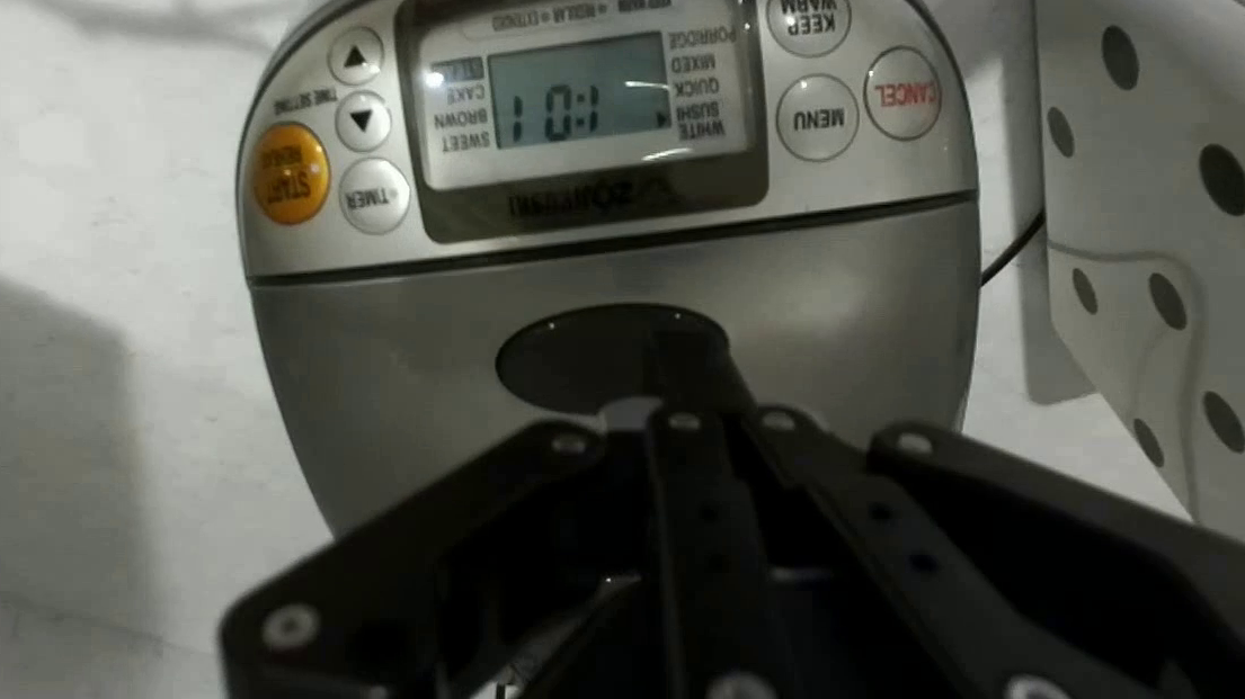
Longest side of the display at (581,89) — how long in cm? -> 4.5 cm.
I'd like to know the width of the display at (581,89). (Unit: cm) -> 2.4 cm.
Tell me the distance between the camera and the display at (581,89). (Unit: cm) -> 21.2 cm.
